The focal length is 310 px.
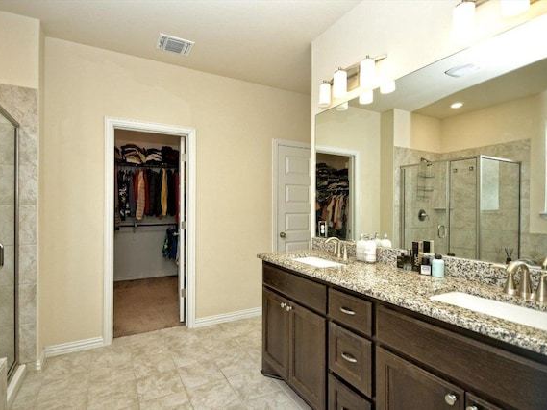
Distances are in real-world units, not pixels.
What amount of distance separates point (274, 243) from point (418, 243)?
2062mm

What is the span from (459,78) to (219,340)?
2760 millimetres

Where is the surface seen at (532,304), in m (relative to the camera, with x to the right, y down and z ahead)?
(0.97, 0.38, 1.18)

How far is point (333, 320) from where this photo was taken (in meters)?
1.61

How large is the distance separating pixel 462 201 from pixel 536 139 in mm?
420

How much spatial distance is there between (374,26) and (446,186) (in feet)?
3.96

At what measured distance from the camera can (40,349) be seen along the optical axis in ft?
7.91

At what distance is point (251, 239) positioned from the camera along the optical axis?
355 cm

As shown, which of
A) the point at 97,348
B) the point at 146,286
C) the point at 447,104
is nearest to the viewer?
the point at 447,104

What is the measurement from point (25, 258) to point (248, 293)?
2131 mm

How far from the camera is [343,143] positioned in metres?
2.42

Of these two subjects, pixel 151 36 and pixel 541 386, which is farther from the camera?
pixel 151 36

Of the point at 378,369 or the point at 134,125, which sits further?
the point at 134,125

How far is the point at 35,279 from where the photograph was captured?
232 cm

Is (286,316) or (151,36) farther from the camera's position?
(151,36)

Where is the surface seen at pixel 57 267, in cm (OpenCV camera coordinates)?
(-188, 54, 261)

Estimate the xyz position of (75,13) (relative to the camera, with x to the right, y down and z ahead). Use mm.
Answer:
(-1491, -1439, 2264)

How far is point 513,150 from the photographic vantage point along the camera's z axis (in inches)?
56.5

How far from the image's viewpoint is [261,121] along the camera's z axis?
3.61m

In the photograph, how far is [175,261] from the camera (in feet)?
18.4

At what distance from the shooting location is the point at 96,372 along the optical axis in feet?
7.62

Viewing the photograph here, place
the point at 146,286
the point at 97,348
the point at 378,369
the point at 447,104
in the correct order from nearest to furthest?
the point at 378,369 → the point at 447,104 → the point at 97,348 → the point at 146,286

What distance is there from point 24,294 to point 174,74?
236 centimetres
